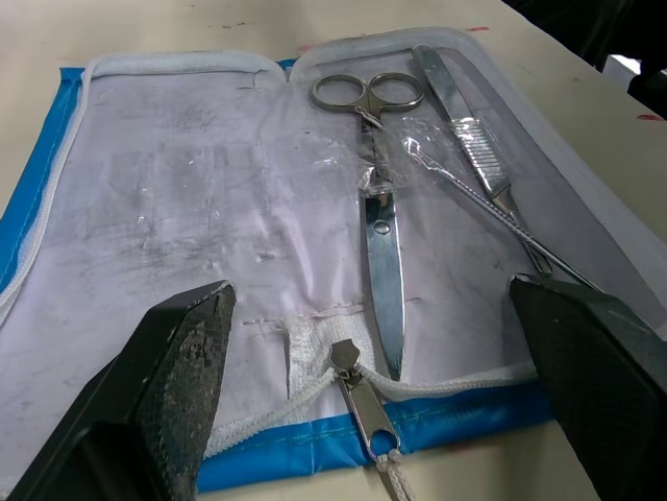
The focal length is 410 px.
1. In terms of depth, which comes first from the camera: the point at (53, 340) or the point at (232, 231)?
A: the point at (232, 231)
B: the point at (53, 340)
B
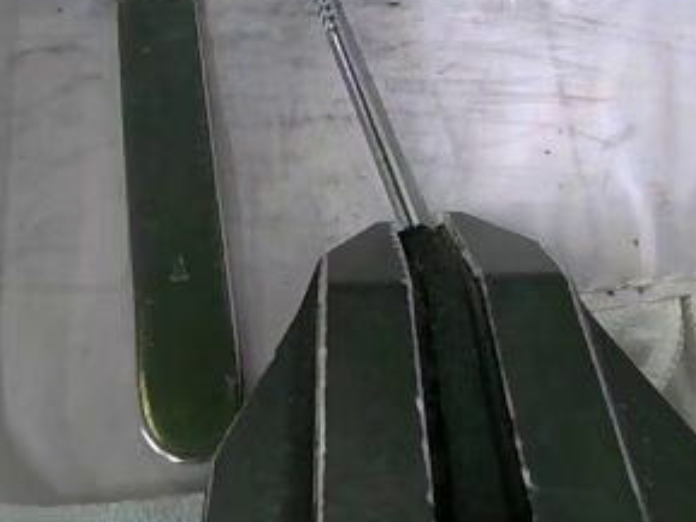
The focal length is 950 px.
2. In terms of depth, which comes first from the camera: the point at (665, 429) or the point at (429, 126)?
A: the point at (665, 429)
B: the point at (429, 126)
A
